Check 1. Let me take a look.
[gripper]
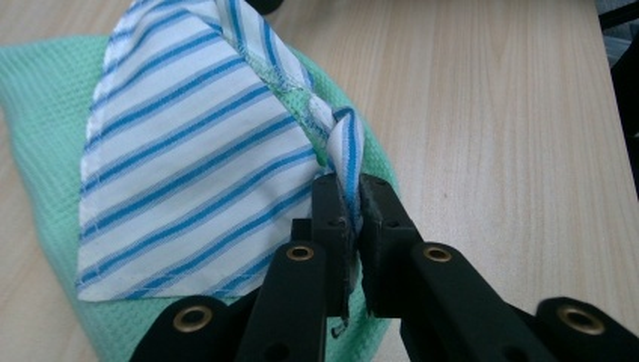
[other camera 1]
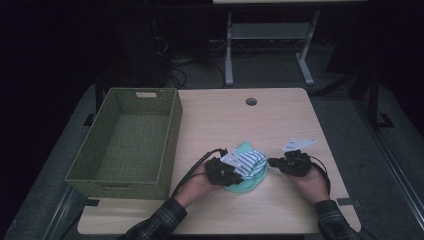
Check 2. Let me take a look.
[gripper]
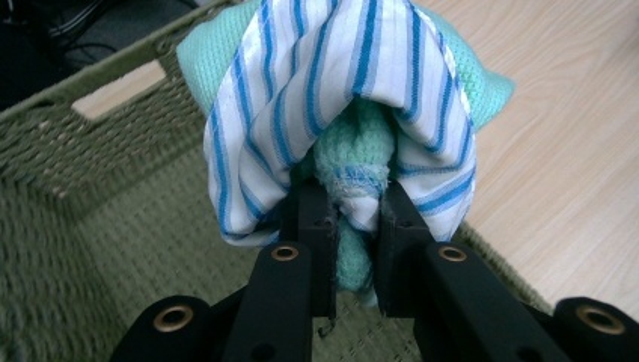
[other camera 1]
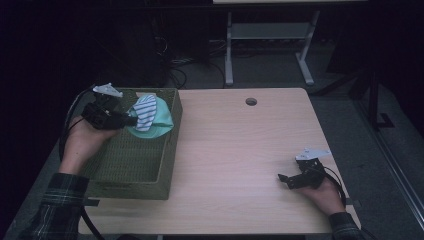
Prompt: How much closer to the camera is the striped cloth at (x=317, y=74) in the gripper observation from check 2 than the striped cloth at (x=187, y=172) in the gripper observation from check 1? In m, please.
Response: 0.041 m

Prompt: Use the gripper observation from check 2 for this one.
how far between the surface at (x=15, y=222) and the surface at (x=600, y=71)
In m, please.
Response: ~0.601 m

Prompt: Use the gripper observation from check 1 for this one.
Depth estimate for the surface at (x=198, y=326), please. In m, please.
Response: ~0.055 m

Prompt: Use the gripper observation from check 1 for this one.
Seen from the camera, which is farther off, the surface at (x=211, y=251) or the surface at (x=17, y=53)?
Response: The surface at (x=17, y=53)

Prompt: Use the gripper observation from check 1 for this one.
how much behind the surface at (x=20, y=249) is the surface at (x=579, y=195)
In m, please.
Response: ~0.028 m

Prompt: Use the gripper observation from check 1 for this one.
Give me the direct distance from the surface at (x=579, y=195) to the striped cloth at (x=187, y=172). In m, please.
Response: ~0.179 m

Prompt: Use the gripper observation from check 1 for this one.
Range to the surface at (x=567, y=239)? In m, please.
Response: ~0.147 m

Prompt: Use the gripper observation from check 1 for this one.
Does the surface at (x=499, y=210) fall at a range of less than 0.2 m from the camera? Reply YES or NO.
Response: YES

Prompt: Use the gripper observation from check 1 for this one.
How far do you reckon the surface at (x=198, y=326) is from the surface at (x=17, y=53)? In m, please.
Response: ~0.178 m

